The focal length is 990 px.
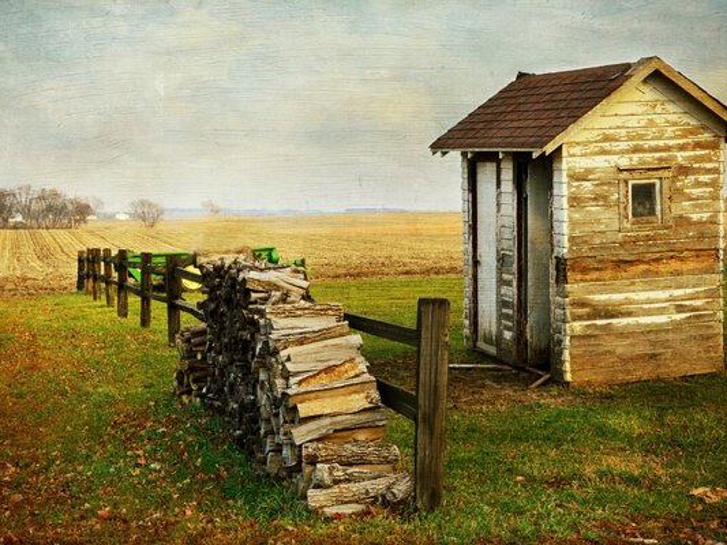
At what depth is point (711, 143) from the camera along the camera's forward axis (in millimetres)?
14810

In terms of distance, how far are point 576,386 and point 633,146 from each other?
359cm

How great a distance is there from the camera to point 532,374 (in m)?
15.1

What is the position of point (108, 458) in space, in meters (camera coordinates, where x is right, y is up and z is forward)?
(-2.69, -1.96, 10.42)

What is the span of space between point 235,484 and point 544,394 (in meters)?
5.92

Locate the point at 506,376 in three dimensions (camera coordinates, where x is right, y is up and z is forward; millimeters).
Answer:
(2187, -1594, 15071)

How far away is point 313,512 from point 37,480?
10.8 ft

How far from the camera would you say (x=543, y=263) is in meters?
15.3

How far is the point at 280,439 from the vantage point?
28.9 feet

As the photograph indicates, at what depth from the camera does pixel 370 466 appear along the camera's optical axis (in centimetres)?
817

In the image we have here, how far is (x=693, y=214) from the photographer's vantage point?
14795 millimetres

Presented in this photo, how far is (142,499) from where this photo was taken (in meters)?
8.94

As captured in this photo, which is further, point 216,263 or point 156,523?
point 216,263

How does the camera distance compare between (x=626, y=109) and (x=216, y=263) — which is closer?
(x=216, y=263)

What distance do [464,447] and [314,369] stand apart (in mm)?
2887

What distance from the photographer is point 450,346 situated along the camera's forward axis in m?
17.5

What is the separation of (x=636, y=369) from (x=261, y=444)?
277 inches

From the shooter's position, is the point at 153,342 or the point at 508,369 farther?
the point at 153,342

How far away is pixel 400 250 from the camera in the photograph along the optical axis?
46244 mm

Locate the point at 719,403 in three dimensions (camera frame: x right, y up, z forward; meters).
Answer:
(4.68, -1.73, 12.96)

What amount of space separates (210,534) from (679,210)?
963 cm

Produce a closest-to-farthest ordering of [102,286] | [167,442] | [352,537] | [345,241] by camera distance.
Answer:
[352,537], [167,442], [102,286], [345,241]

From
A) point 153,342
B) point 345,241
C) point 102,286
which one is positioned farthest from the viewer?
point 345,241
